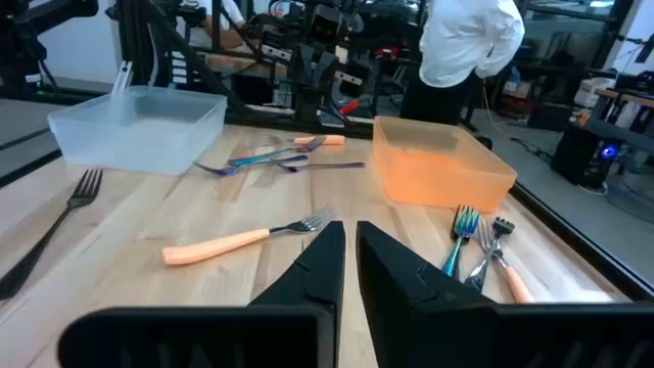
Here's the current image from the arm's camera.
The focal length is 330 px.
[INFO] jaw alignment to the orange handle at pixel (187, 255): 135mm to the left, 109mm down.
[INFO] left or right from the jaws to the dark fork at pixel (87, 189): Left.
[INFO] fingers to the orange handle at pixel (187, 255) forward along the tool axis: 160mm.
